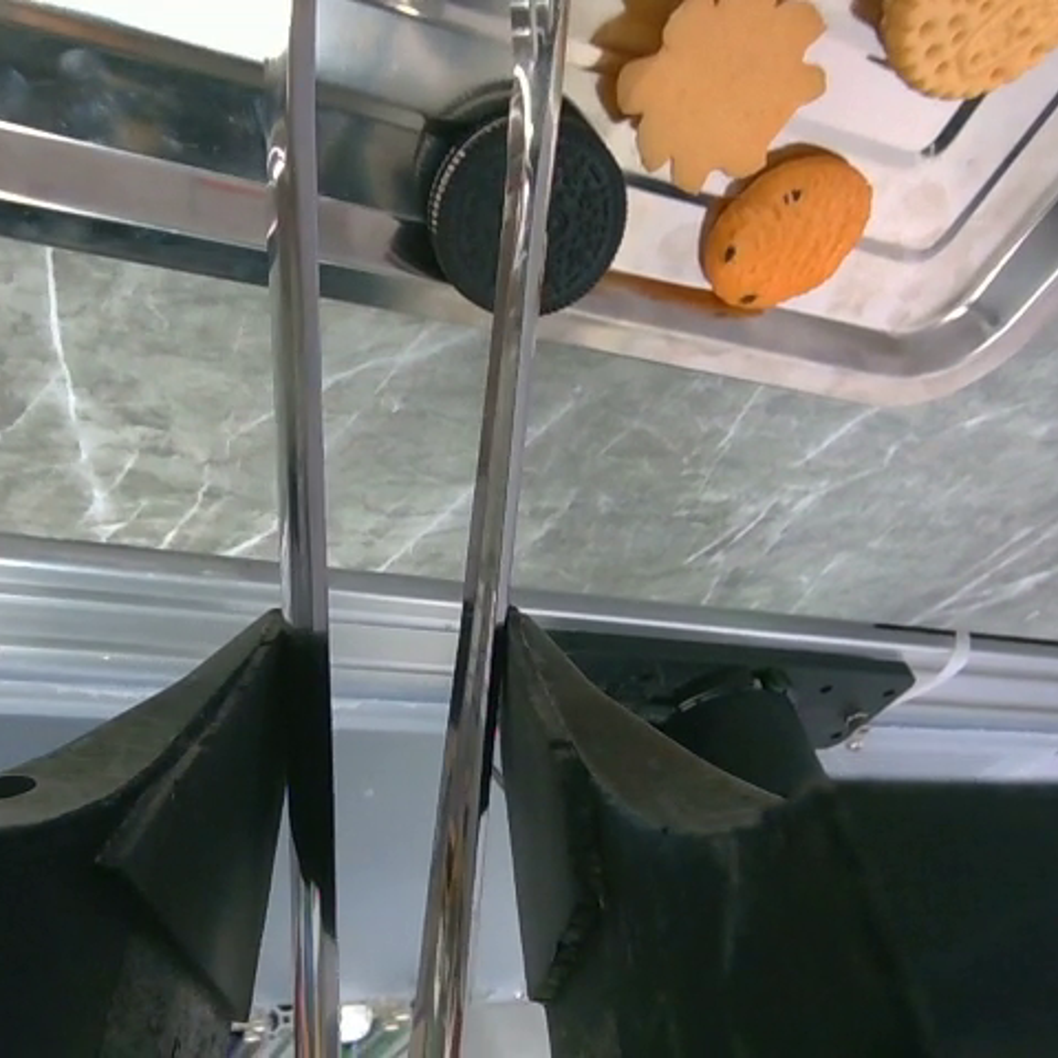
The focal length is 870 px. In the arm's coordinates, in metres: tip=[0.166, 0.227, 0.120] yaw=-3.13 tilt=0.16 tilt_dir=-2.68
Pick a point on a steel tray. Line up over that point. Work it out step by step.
Steel tray: pixel (93, 126)
Where the gripper would land: (352, 315)
Offset right in the image ≈ -0.051 m
Offset up in the image ≈ 0.048 m
Image right, in the arm's axes = (cos(yaw), sin(yaw)) = (cos(-3.13), sin(-3.13)) = (-1.000, -0.012)
Image up, in the arm's axes = (-sin(yaw), cos(yaw)) = (0.012, -1.000)
Move = offset right * image right + offset up * image up = -0.051 * (-1.000, -0.012) + 0.048 * (0.012, -1.000) = (0.052, -0.047) m
Goal = tip + move = (0.166, 0.227) + (0.052, -0.047) = (0.218, 0.180) m
Distance to move = sqrt(0.052^2 + (-0.047)^2) = 0.070 m
Lined up already (within 0.02 m)? 0.070 >= 0.02, so no
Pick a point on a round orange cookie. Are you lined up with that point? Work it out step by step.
Round orange cookie: pixel (779, 241)
Where the gripper would land: (352, 315)
Offset right in the image ≈ 0.111 m
Offset up in the image ≈ 0.010 m
Image right, in the arm's axes = (cos(yaw), sin(yaw)) = (cos(-3.13), sin(-3.13)) = (-1.000, -0.012)
Image up, in the arm's axes = (-sin(yaw), cos(yaw)) = (0.012, -1.000)
Move = offset right * image right + offset up * image up = 0.111 * (-1.000, -0.012) + 0.010 * (0.012, -1.000) = (-0.111, -0.011) m
Goal = tip + move = (0.166, 0.227) + (-0.111, -0.011) = (0.055, 0.216) m
Distance to move = sqrt((-0.111)^2 + (-0.011)^2) = 0.112 m
Lined up (within 0.02 m)? 0.112 >= 0.02, so no
